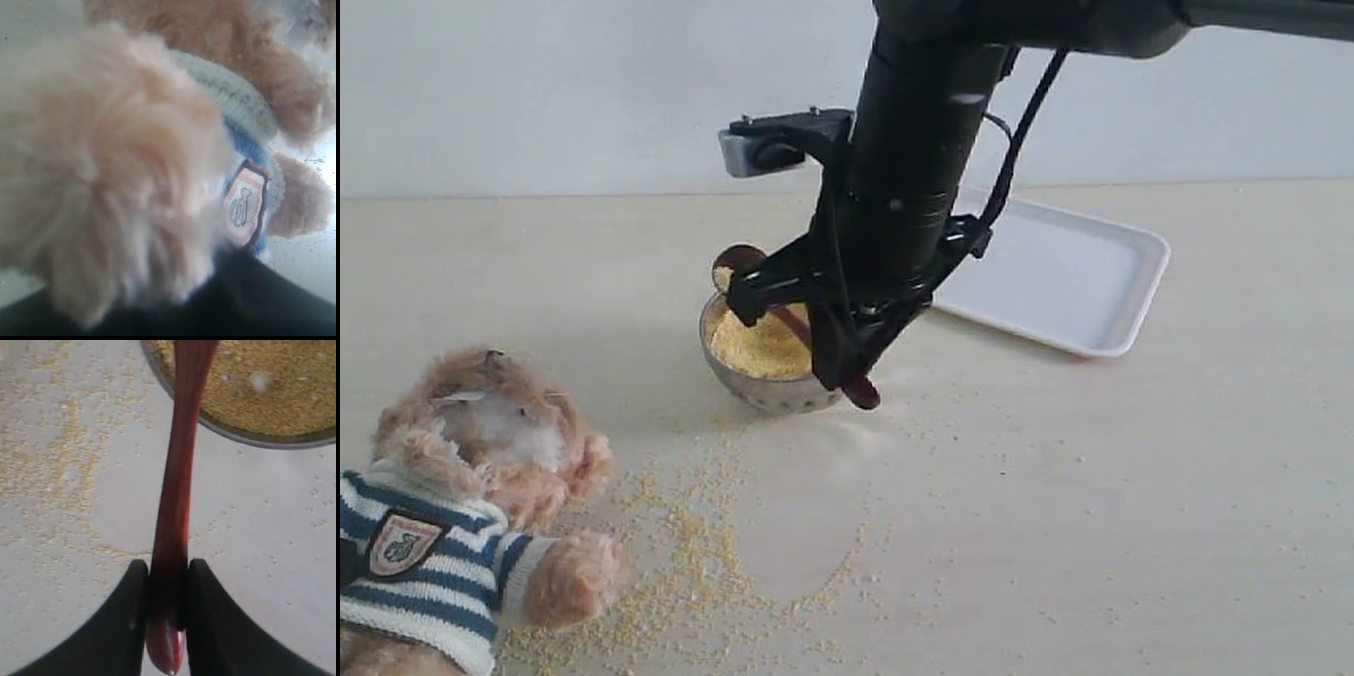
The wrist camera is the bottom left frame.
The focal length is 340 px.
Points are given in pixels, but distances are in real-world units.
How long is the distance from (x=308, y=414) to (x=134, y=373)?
0.12m

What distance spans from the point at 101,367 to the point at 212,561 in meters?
0.15

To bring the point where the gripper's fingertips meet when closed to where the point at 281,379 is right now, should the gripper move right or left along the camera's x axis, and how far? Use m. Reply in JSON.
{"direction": "right", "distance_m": 0.057}

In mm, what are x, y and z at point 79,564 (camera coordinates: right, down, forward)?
(-69, 44, 273)

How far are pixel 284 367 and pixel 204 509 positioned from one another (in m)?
0.10

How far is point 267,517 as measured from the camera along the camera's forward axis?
0.761 ft

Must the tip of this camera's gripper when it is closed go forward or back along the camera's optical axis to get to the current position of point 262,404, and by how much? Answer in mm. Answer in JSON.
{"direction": "forward", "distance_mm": 51}

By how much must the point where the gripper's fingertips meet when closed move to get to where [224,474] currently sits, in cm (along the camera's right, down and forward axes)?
(3.8, -5.0, 10.9)

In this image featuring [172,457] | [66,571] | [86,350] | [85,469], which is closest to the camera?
[172,457]

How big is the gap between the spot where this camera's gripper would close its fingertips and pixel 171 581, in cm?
1.5

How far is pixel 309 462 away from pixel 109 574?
16.5 cm

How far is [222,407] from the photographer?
172 mm

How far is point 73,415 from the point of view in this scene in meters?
0.24

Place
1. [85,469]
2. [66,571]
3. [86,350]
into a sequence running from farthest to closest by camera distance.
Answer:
1. [66,571]
2. [85,469]
3. [86,350]

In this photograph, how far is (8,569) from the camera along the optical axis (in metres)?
0.29

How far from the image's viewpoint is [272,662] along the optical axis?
0.07 meters

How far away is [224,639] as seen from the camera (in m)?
0.07

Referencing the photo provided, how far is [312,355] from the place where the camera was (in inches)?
6.59

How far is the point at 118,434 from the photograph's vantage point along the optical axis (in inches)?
9.42

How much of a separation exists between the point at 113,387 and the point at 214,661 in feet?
0.67

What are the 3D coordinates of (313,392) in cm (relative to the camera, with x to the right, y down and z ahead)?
(7.2, -5.7, 16.9)

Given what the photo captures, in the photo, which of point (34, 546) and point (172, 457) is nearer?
point (172, 457)

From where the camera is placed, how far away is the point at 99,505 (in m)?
0.26

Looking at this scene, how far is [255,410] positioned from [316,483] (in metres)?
0.08

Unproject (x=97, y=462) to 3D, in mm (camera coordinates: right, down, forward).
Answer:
(-51, -33, 248)

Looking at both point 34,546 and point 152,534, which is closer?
point 152,534

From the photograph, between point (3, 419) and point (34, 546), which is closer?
point (3, 419)
